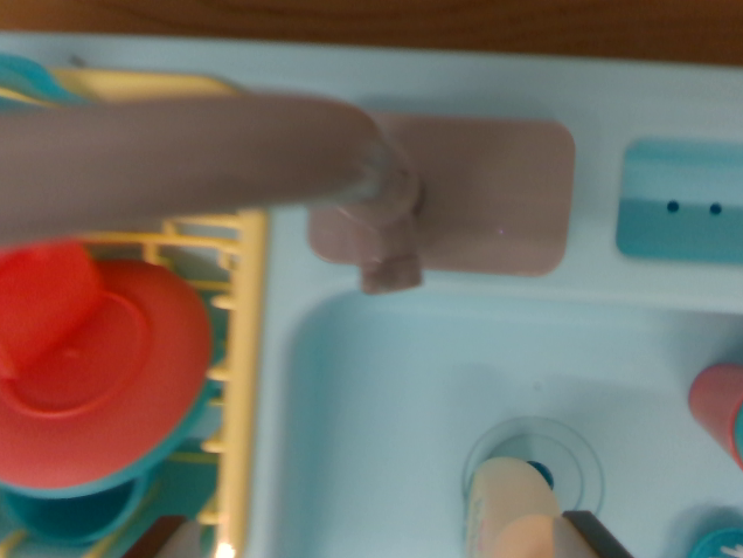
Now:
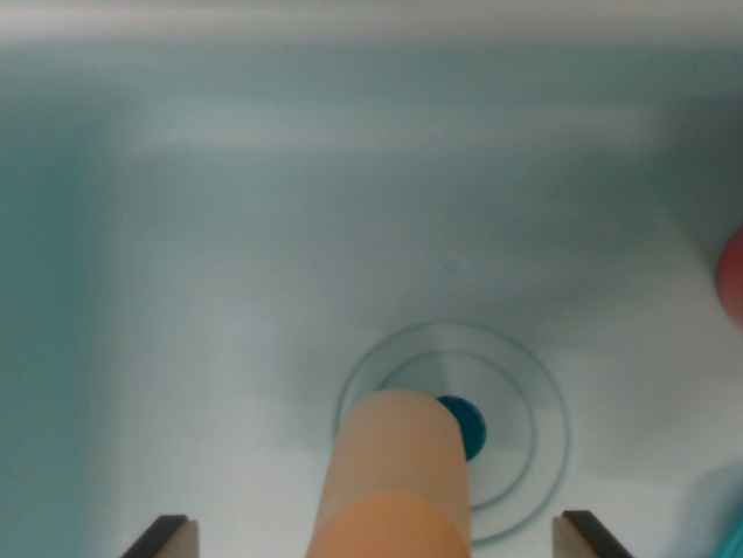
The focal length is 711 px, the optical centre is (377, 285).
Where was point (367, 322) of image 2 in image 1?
[485, 415]
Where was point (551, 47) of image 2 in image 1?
[610, 304]
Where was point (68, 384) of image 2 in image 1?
[315, 449]
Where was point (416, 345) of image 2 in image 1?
[514, 430]
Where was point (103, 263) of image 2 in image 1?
[332, 378]
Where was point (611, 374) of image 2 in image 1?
[628, 450]
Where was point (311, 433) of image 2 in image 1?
[449, 481]
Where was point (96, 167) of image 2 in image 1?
[336, 325]
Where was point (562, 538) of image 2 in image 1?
on the gripper
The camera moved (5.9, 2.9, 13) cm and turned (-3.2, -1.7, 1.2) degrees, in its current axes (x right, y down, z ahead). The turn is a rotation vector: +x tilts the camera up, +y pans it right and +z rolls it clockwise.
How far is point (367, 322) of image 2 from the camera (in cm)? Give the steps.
In image 1: (485, 415)
Lens distortion: small
Without the rotation = (485, 415) rotated by (3.2, 1.7, -1.2) degrees = (508, 372)
Disparity in x = 508 − 367 = 141 px
Pixels from centre = 508 − 377 = 131 px
Depth = (focal length × move right − pixels from centre × move ahead) / disparity = (711 × 5.9 − 131 × 13) / 141 = (4194.9 − 1703) / 141 = 2491.9 / 141 = 17.7 cm
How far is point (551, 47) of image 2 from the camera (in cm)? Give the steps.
In image 1: (610, 304)
Lens distortion: small
Without the rotation = (610, 304) rotated by (3.2, 1.7, -1.2) degrees = (634, 259)
Disparity in y = 259 − 47 = 212 px
Pixels from centre = 259 − 285 = -26 px
Depth = (focal length × move down − pixels from centre × move ahead) / disparity = (711 × 2.9 − (-26) × 13) / 212 = (2061.9 − (-338)) / 212 = 2399.9 / 212 = 11.3 cm
